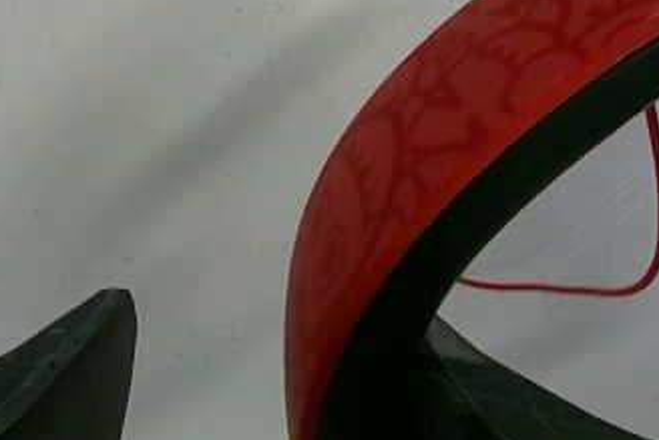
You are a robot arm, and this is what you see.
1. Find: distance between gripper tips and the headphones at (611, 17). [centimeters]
8.9 centimeters.
